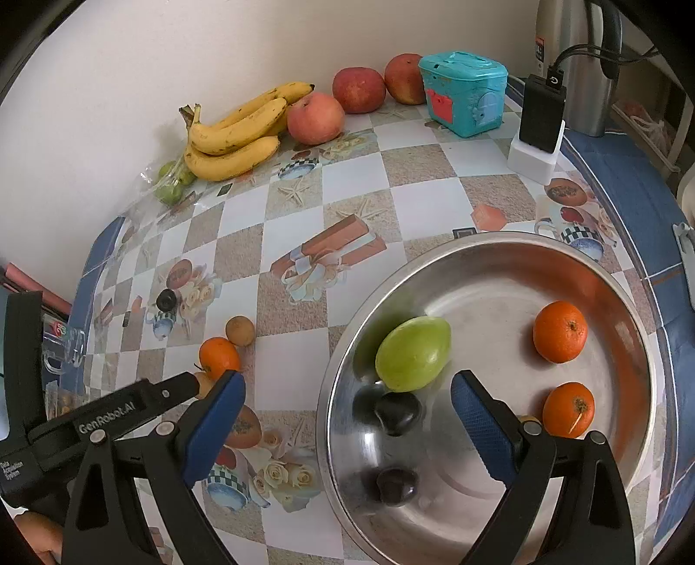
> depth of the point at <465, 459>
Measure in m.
It's about 0.137 meters away.
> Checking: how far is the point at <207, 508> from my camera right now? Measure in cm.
16.5 centimeters or so.
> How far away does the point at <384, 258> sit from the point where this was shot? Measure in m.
It's roughly 0.208 meters from the lens.
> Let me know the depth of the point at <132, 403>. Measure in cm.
9.4 centimeters from the camera.
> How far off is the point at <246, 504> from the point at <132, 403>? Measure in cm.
It's about 13.8 centimeters.
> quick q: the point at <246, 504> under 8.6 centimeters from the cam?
No
